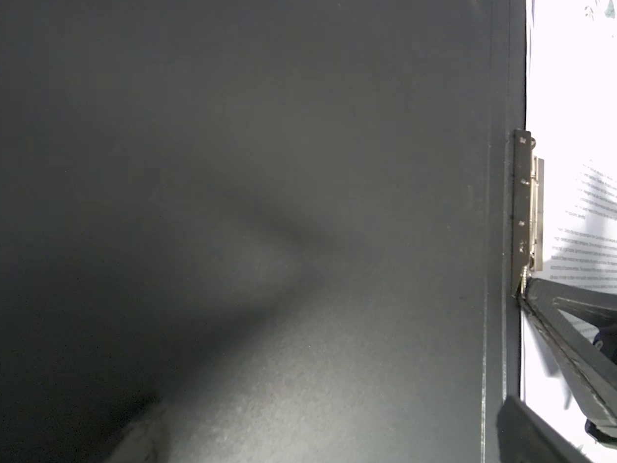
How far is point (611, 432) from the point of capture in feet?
0.561

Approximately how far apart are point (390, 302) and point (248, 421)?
0.071 m

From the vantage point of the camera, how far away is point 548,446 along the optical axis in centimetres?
7.0

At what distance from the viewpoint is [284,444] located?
0.392 ft

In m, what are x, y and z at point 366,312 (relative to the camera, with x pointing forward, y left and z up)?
(0.138, -0.024, -0.032)

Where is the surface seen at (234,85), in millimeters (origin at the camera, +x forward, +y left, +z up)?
(109, 24, 44)

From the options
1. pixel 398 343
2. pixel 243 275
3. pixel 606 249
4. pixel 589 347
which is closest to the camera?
pixel 243 275

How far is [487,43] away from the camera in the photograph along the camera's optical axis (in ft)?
0.600

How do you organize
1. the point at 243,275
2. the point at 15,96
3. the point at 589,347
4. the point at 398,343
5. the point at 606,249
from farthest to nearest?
the point at 606,249 > the point at 589,347 > the point at 398,343 > the point at 243,275 > the point at 15,96

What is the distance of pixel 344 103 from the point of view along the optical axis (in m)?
0.132

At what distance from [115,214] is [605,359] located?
0.233 metres

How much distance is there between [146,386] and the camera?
0.098 meters

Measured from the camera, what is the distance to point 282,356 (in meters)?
0.119

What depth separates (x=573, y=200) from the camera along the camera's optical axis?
0.243 m

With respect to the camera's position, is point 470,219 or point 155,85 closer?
point 155,85

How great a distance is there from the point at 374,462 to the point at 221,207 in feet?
0.390

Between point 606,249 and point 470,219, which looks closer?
point 470,219

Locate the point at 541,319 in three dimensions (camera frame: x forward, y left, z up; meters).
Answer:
(0.186, -0.138, -0.049)

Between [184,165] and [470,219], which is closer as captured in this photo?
[184,165]

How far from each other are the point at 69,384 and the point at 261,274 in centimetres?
5.6

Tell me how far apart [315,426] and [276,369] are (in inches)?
1.13

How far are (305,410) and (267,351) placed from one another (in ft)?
0.091

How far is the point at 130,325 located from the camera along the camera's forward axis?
0.314ft
